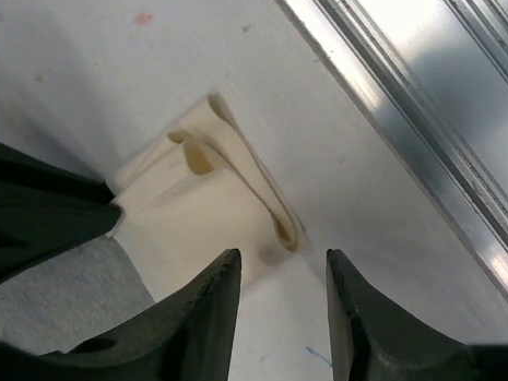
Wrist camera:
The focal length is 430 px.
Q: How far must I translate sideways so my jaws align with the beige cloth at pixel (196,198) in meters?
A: left by 0.041
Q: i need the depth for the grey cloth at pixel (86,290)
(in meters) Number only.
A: 0.236
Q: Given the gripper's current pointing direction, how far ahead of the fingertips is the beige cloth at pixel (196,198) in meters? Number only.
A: 0.038
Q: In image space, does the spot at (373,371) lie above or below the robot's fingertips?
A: below
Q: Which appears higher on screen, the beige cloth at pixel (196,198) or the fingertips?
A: the beige cloth at pixel (196,198)
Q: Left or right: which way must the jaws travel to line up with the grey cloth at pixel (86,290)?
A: left
